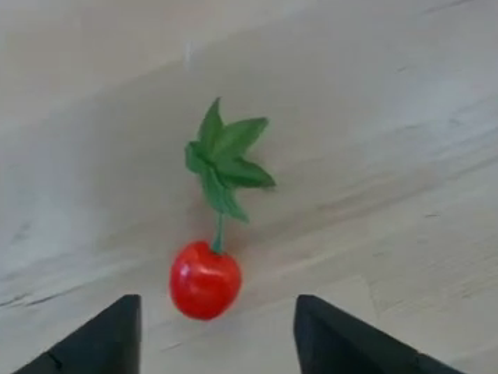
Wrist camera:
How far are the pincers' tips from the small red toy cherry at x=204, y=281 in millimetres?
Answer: roughly 38mm
